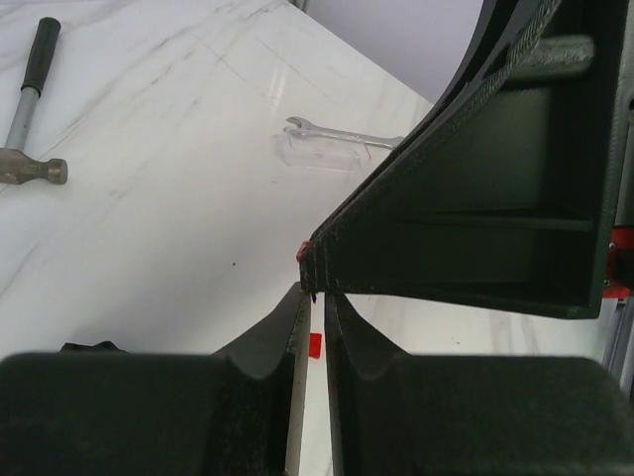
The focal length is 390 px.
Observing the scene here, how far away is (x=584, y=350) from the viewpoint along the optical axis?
370 millimetres

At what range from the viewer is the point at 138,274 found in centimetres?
28.2

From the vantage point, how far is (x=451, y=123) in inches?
3.88

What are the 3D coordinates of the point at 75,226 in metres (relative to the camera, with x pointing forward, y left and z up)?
(0.290, 0.182, 0.010)

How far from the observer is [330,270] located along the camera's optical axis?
4.69 inches

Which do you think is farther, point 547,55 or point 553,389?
point 547,55

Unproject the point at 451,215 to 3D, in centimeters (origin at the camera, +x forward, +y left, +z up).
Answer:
(10.6, -3.7, 0.7)

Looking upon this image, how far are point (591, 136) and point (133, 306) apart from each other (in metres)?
0.269

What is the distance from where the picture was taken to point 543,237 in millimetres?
104

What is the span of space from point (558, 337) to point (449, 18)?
1.560 feet

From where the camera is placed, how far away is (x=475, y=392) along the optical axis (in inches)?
1.41

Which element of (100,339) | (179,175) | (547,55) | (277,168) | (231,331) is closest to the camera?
(547,55)

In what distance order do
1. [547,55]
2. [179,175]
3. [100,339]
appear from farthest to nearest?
[179,175] → [100,339] → [547,55]

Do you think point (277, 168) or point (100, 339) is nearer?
point (100, 339)

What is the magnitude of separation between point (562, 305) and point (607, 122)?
45 mm

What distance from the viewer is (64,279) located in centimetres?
26.3

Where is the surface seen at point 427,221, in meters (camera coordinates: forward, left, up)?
(0.108, -0.031, 0.005)

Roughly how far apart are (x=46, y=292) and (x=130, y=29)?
369 mm

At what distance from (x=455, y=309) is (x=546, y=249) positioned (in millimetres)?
263

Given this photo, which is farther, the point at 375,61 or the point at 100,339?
the point at 375,61

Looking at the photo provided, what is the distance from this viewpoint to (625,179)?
9.3 centimetres

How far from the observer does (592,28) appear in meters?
0.085

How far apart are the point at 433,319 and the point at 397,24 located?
1.694 ft
